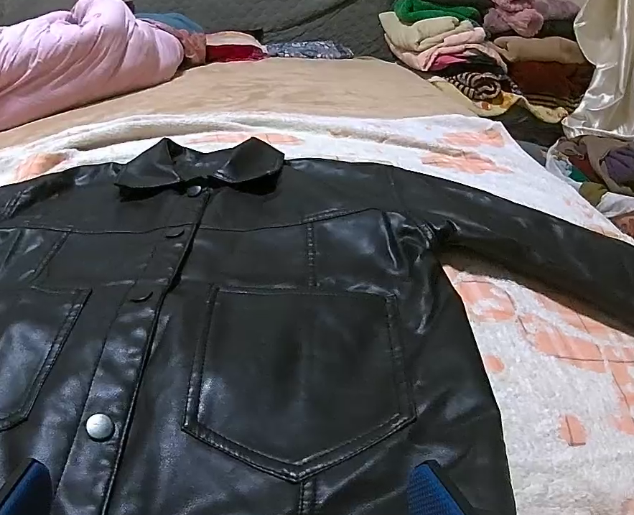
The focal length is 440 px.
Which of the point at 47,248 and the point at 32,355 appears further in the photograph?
the point at 47,248

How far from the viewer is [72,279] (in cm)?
32.3

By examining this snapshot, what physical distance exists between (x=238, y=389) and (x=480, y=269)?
0.783ft

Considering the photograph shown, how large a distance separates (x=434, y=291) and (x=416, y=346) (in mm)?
57

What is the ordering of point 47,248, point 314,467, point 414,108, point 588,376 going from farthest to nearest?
point 414,108 → point 47,248 → point 588,376 → point 314,467

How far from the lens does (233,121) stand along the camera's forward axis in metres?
0.734

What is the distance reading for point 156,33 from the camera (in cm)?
129.8

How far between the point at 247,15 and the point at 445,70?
0.956 m

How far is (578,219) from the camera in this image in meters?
0.513

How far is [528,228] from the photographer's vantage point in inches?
16.40

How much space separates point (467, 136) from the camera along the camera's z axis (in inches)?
31.02

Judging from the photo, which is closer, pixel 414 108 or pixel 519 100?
pixel 414 108

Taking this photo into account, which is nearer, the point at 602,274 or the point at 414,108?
the point at 602,274

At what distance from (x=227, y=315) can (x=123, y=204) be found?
0.243m

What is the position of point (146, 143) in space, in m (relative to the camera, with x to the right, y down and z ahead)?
(-0.265, -0.194, 0.664)

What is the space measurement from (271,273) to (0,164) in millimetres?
556

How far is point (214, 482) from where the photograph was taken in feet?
0.623

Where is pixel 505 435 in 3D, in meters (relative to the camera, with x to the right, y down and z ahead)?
(0.117, 0.098, 0.231)

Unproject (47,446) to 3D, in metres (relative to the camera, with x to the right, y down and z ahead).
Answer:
(-0.146, 0.100, 0.191)

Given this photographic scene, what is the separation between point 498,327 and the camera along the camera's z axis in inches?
12.24

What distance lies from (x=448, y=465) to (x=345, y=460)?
53 millimetres

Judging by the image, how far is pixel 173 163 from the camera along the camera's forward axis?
0.523m

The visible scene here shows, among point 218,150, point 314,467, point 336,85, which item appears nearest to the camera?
point 314,467
